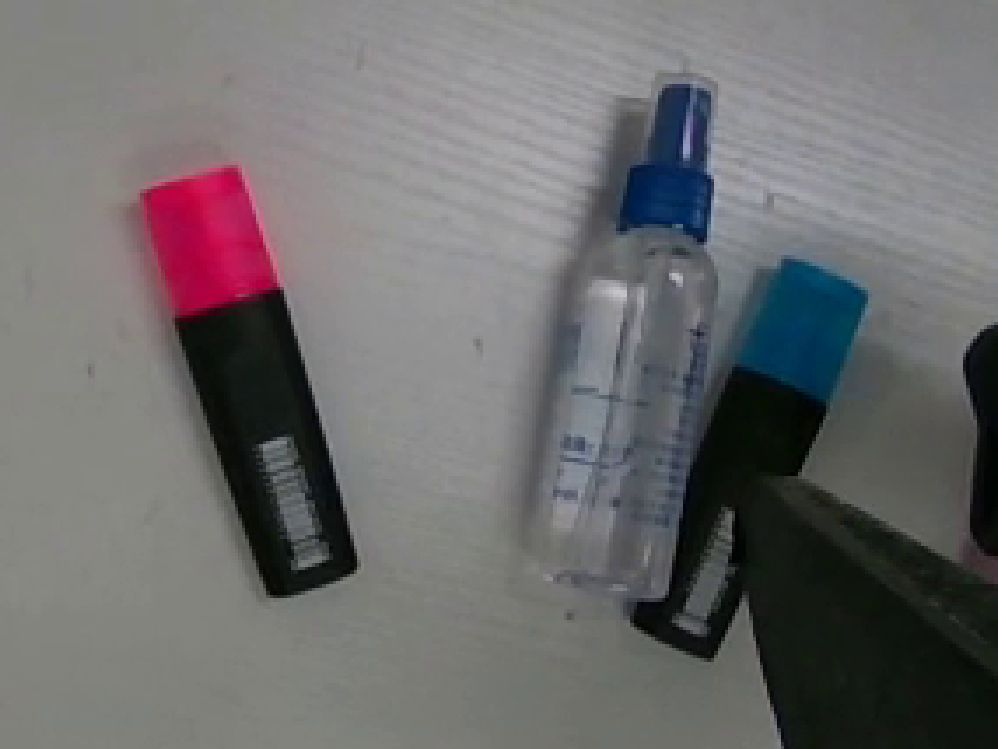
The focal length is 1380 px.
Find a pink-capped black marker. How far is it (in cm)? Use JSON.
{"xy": [222, 285], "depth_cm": 32.9}
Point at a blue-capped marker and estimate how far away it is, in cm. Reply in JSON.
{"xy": [789, 362], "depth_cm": 35.2}
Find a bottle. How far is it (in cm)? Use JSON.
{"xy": [642, 302], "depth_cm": 34.0}
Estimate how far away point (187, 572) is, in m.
0.340
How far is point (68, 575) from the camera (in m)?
0.336
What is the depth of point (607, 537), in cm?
33.5
